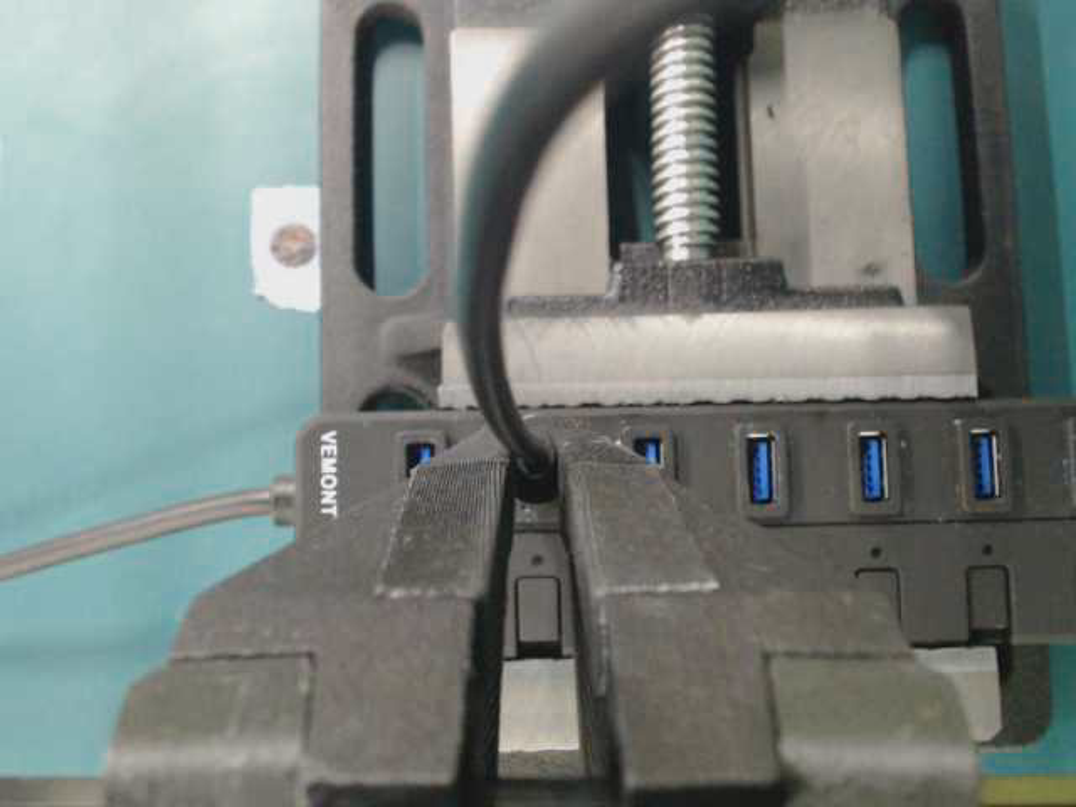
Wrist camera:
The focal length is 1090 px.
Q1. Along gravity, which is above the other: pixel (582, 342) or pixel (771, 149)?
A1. pixel (582, 342)

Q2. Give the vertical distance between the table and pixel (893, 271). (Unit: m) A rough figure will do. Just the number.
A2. 0.03

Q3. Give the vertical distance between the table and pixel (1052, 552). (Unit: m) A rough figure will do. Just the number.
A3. 0.06

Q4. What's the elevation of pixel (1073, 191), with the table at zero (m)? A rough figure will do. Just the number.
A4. 0.00

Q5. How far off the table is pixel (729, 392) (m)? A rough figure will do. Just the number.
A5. 0.06

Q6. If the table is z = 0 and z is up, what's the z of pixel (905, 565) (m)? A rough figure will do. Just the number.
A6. 0.06

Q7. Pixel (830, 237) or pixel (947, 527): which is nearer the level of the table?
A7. pixel (830, 237)

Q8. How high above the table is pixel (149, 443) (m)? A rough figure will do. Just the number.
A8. 0.00

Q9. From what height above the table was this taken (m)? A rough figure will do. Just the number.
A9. 0.26

